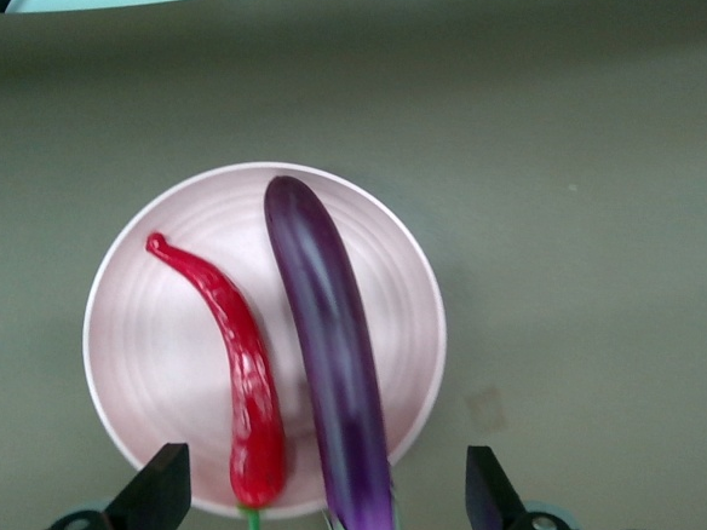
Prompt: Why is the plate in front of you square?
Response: It isn't square; it's round.

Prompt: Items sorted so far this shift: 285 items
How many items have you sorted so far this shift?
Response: 285 items

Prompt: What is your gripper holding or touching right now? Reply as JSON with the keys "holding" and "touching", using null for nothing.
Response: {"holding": null, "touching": null}

Prompt: How far would I have to move to get from the chili at x=241, y=369 to the point at x=329, y=88 in a straight line in centimeters?
Response: 17.8cm

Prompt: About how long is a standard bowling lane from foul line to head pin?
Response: About 18 metres (60 feet)

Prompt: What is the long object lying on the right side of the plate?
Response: A purple eggplant

